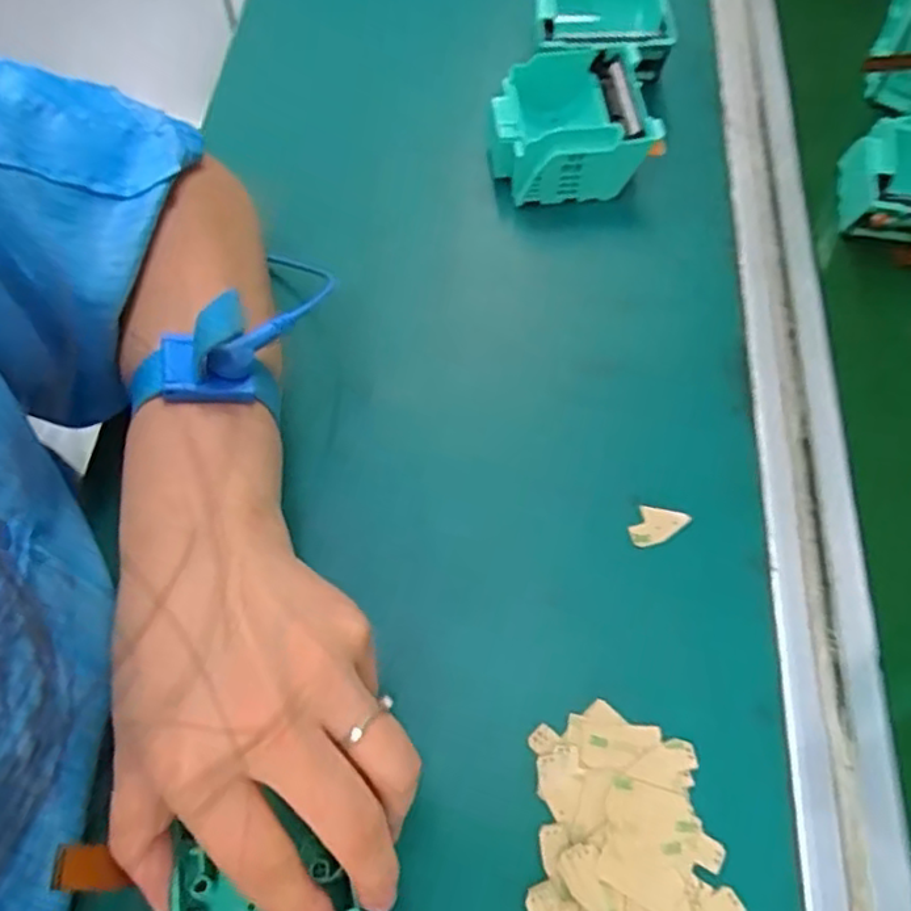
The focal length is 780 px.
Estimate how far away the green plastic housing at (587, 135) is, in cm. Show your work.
Edges: (491, 127), (664, 127)
Real size ≈ 9.4 cm
Size in pixels = 664 - 491 = 173 px
Depth = focal length · real size / size in pixels = 780 · 9.4 / 173 = 42.4 cm
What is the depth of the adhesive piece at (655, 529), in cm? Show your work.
Edges: (628, 526), (688, 526)
Real size ≈ 2.5 cm
Size in pixels = 688 - 628 = 60 px
Depth = focal length · real size / size in pixels = 780 · 2.5 / 60 = 32.5 cm
